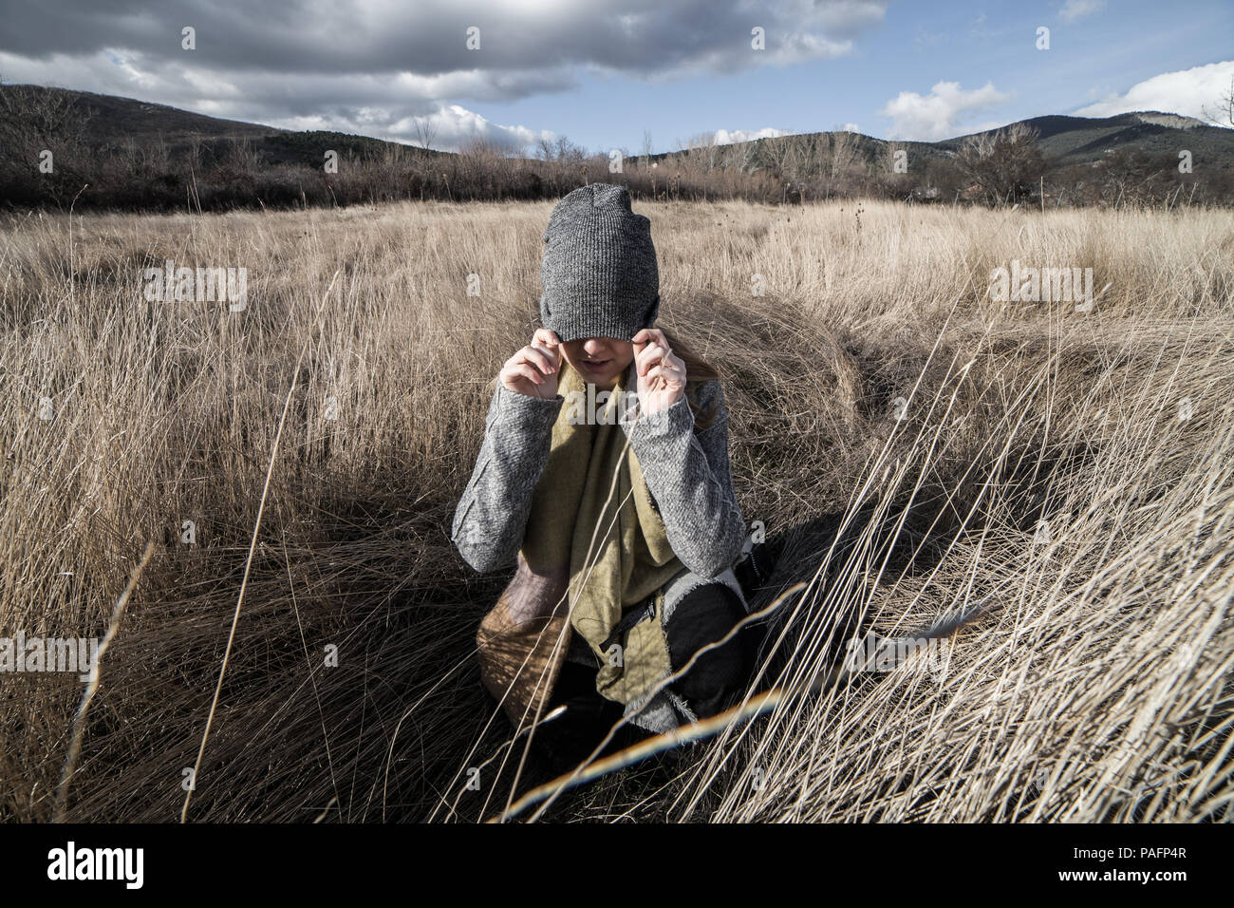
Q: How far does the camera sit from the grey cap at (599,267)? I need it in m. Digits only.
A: 1.044
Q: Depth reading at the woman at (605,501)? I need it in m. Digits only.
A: 1.207
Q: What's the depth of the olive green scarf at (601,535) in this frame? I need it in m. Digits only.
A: 1.164
